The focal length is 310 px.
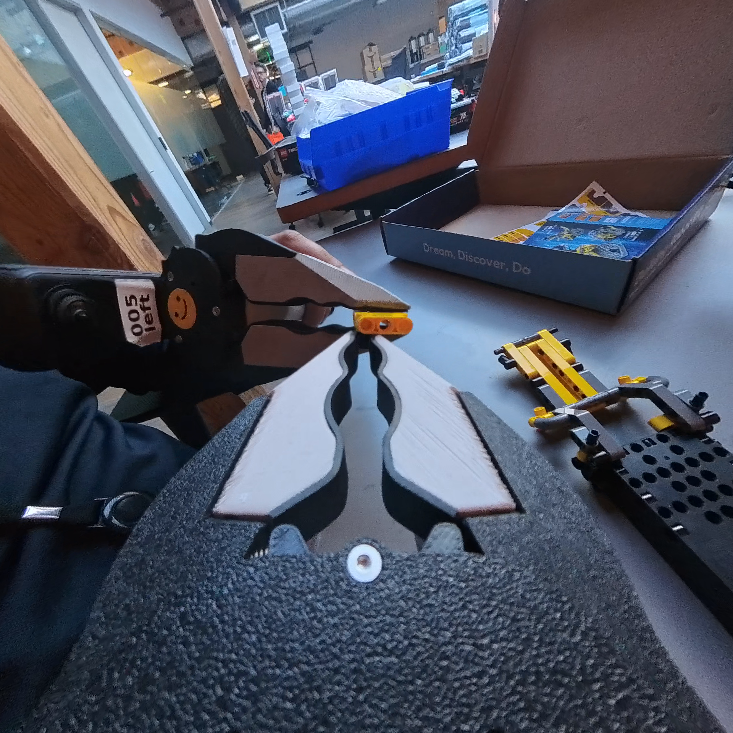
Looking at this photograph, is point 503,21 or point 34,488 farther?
point 503,21

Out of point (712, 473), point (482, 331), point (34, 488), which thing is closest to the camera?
point (712, 473)

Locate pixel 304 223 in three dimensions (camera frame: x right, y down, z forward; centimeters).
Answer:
(-64.1, -148.7, 319.8)

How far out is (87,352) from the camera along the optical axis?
0.150 metres

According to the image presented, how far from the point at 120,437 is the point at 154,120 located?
232.99 inches

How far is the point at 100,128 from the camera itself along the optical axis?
318.9 cm

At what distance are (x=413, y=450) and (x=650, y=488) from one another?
6.44 inches

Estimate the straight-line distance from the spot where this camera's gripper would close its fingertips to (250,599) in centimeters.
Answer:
11.8

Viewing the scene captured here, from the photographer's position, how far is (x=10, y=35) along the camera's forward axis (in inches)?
100.65

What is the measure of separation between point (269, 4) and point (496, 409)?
759.1 centimetres

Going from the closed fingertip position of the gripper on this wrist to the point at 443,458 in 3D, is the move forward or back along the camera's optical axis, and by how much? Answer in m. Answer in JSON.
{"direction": "back", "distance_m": 0.078}

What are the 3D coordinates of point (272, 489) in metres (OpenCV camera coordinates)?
(-0.021, 0.027, 0.067)

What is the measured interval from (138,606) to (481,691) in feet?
0.172

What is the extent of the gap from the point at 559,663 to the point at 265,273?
0.579ft

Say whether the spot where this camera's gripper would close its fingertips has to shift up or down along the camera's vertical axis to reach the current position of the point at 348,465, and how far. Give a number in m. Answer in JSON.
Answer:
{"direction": "down", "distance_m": 0.093}

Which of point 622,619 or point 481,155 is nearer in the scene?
point 622,619

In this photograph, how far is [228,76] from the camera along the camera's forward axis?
3.733 m

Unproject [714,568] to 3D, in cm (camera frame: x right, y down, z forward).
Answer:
(14.9, 8.7, 13.2)

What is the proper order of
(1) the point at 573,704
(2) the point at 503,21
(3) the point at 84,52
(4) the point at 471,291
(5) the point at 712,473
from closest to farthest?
1. (1) the point at 573,704
2. (5) the point at 712,473
3. (4) the point at 471,291
4. (2) the point at 503,21
5. (3) the point at 84,52

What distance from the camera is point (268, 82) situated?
431.1cm

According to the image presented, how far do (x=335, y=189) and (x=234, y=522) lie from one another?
67.9 cm

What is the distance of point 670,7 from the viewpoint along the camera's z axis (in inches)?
13.39

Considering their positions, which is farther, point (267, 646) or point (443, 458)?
point (443, 458)

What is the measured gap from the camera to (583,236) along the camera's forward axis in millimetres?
375

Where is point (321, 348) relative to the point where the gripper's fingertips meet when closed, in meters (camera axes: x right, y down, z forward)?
(-0.024, 0.004, 0.012)

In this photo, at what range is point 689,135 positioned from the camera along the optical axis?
34.1 centimetres

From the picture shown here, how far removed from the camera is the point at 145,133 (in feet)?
12.572
